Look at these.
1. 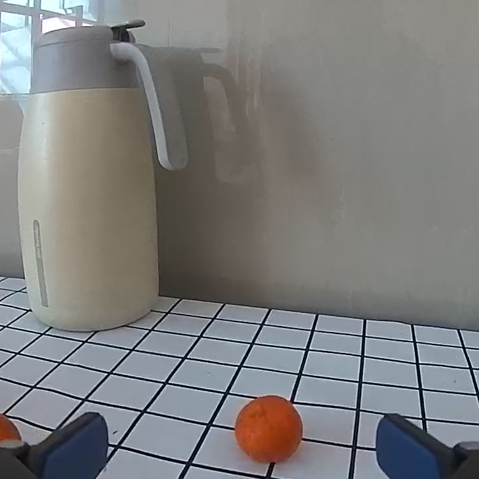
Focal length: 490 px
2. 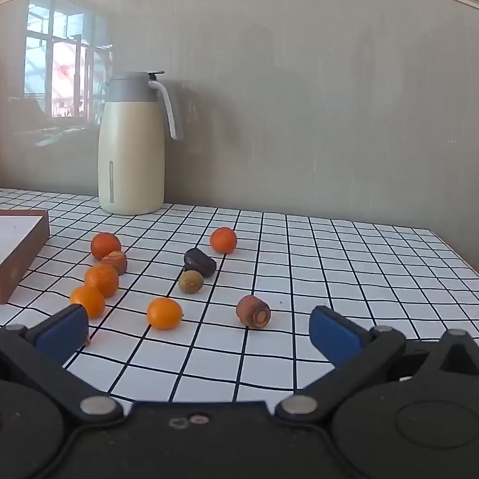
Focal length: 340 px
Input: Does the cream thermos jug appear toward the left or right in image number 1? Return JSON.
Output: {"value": "left"}
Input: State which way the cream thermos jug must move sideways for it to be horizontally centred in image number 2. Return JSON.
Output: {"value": "right"}
